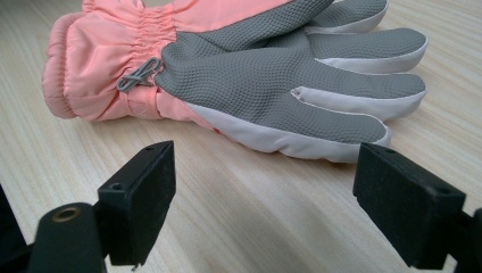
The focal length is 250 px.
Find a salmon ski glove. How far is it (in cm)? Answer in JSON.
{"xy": [255, 68], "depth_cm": 12.8}
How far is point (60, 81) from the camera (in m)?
0.125
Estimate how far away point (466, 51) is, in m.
0.169
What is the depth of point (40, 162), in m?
0.155
